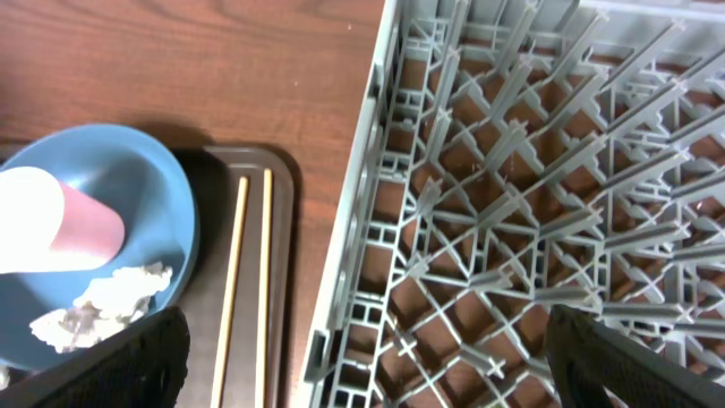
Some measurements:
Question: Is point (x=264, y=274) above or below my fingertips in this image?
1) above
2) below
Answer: 1

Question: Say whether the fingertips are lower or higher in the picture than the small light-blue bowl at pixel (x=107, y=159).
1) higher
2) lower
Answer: 2

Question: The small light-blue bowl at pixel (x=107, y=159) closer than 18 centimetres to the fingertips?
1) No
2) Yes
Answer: 1

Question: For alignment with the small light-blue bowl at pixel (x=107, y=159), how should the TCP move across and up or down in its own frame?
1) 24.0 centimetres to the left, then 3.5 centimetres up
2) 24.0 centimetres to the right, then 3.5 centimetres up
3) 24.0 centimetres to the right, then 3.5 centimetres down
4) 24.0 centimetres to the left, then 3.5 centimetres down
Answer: 4

